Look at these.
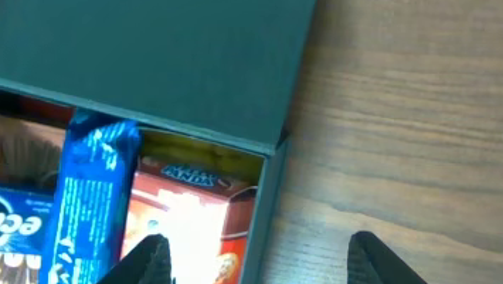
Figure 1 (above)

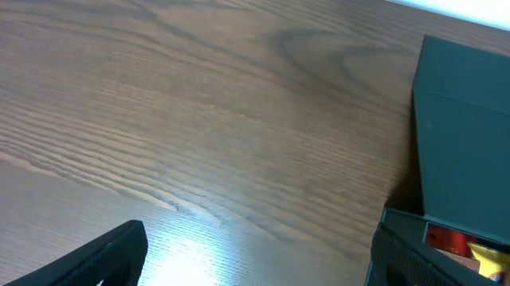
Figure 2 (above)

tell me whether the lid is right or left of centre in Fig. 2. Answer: right
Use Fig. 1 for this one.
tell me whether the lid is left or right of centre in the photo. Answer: left
